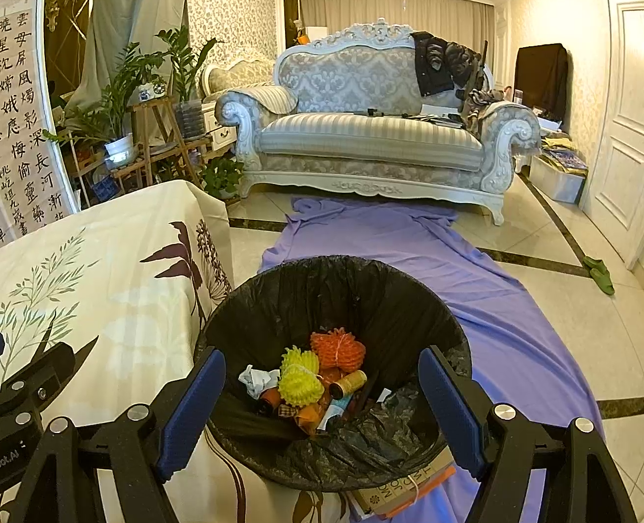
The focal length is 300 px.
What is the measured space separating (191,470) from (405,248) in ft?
4.365

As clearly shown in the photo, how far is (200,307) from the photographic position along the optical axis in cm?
31.0

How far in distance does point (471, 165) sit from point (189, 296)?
1578 millimetres

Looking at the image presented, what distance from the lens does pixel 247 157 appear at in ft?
5.710

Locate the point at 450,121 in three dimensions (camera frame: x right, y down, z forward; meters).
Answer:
(0.736, -0.810, 1.506)

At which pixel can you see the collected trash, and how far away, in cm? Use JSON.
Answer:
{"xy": [317, 379], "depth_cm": 34.6}

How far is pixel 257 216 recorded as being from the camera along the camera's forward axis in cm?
166.8

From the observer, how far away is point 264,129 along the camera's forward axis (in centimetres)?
163.7

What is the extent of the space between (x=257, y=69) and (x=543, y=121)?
3353 mm

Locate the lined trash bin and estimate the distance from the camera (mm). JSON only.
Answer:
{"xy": [273, 300], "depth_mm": 375}

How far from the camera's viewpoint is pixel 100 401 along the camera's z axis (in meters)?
0.150

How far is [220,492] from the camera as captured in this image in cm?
12.1

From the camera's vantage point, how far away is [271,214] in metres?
1.682

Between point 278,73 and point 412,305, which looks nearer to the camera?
point 412,305

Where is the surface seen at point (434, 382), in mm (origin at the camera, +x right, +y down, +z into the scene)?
(39, 41, 93)

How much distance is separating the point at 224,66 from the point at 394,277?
360.3 centimetres

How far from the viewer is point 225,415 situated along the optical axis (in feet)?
0.775

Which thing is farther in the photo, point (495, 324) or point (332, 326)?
point (495, 324)

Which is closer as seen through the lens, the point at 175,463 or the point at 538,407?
the point at 175,463
